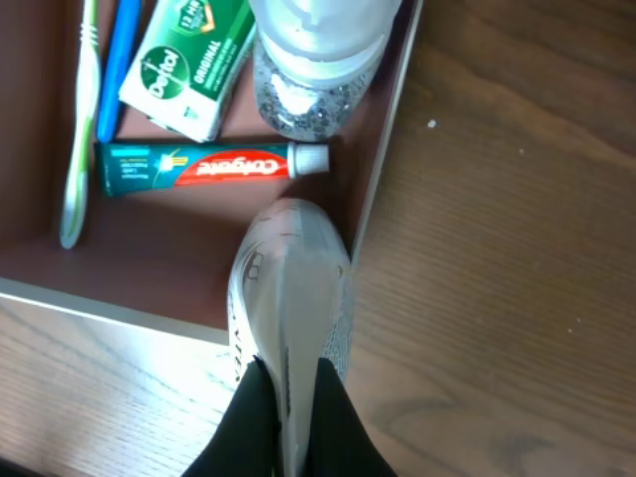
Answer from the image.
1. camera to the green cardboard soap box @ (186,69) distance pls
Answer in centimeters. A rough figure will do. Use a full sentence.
Relative to the camera, the green cardboard soap box @ (186,69) sits at a depth of 22 centimeters.
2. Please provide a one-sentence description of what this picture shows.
An open brown box on a wooden surface holds a toothbrush, a blue item, a Dettol package, a Colgate toothpaste tube and a clear container, with part of a gripper visible at the bottom edge.
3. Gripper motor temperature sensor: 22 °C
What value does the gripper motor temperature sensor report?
The gripper motor temperature sensor reports 22 °C.
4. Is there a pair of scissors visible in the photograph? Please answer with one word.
No
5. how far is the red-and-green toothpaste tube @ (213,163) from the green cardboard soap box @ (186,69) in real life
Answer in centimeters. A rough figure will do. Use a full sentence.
The straight-line distance between the green cardboard soap box @ (186,69) and the red-and-green toothpaste tube @ (213,163) is 5 centimeters.
